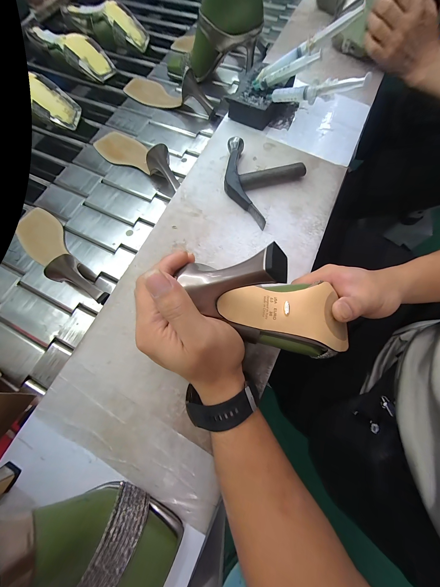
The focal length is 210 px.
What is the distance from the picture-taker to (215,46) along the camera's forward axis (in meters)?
0.47

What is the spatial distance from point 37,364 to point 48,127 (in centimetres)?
53.4

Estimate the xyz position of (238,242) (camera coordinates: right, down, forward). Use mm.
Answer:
(28, -79, 324)

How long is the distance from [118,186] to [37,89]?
0.956 feet

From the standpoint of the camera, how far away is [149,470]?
23.3cm

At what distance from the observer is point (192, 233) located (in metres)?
0.33

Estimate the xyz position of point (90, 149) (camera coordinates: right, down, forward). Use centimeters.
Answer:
(-29.4, -32.5, 47.3)

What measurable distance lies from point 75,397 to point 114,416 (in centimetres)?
5.6

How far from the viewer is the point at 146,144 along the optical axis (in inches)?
18.56

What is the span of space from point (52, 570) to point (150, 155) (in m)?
0.52

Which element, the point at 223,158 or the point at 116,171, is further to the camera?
the point at 116,171

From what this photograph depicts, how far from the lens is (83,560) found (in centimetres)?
18.2

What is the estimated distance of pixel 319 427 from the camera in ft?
1.07

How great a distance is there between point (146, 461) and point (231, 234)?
315 mm

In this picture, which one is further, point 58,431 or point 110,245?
point 110,245

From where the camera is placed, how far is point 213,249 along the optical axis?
32.2 centimetres

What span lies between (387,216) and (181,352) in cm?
85.7

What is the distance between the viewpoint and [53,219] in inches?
16.12

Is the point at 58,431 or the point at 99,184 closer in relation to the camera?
the point at 58,431

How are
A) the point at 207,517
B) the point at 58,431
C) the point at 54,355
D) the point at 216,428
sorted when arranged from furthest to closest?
the point at 54,355, the point at 58,431, the point at 207,517, the point at 216,428

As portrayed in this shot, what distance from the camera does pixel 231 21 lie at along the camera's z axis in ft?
1.54

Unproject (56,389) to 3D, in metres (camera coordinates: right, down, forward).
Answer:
(-0.208, 0.122, 0.265)

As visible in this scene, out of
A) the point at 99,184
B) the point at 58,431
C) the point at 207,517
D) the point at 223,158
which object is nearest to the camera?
the point at 207,517
